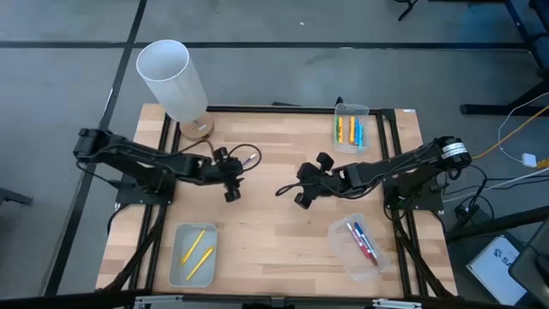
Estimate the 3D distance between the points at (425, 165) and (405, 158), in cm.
4.9
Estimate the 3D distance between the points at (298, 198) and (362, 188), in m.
0.200
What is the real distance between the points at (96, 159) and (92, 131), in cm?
8.2
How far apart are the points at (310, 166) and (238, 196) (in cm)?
25.7
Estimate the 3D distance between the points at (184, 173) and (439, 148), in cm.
68.2
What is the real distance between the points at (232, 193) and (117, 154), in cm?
34.9
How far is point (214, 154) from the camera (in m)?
0.927
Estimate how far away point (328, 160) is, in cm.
87.2
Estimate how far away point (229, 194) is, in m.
0.891
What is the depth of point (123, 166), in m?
0.806
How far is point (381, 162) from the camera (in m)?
0.702
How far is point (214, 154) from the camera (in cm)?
92.7
